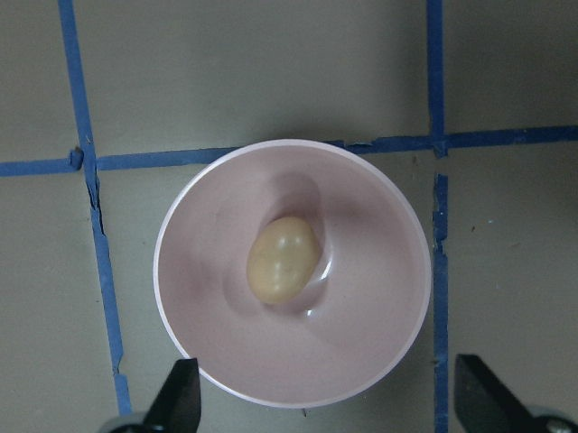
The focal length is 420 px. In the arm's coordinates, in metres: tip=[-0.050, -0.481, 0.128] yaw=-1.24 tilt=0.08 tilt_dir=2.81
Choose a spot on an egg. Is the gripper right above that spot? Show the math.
Egg: at (285, 252)
Going straight down, the gripper lands at: (318, 269)
Gap right in the picture ≈ -0.021 m
Gap up in the picture ≈ 0.019 m
Picture right, in the arm's axes = (cos(yaw), sin(yaw)) = (cos(-1.24), sin(-1.24)) = (0.325, -0.946)
Picture up, in the arm's axes = (-sin(yaw), cos(yaw)) = (0.946, 0.325)
Move = gap right × picture right + gap up × picture up = -0.021 × (0.325, -0.946) + 0.019 × (0.946, 0.325) = (0.011, 0.026) m
Target = tip + move = (-0.050, -0.481) + (0.011, 0.026) = (-0.039, -0.455) m
Distance to move = √(0.011² + 0.026²) = 0.028 m
Lined up (within 0.02 m)? 0.028 ≥ 0.02, so no
